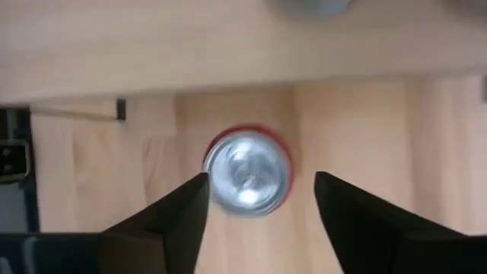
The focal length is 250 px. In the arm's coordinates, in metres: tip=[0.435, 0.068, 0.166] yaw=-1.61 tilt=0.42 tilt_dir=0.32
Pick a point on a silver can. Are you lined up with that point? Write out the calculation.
Silver can: pixel (247, 167)
Going straight down, the gripper lands at: (269, 169)
Gap right in the picture ≈ -0.014 m
Gap up in the picture ≈ 0.001 m
Picture right, in the arm's axes = (cos(yaw), sin(yaw)) = (cos(-1.61), sin(-1.61)) = (-0.039, -0.999)
Picture up, in the arm's axes = (-sin(yaw), cos(yaw)) = (0.999, -0.039)
Move = gap right · picture right + gap up · picture up = -0.014 · (-0.039, -0.999) + 0.001 · (0.999, -0.039) = (0.002, 0.014) m
Target = tip + move = (0.435, 0.068) + (0.002, 0.014) = (0.437, 0.082) m
Length of the move = √(0.002² + 0.014²) = 0.014 m
Lined up (within 0.02 m)? 0.014 < 0.02, so yes
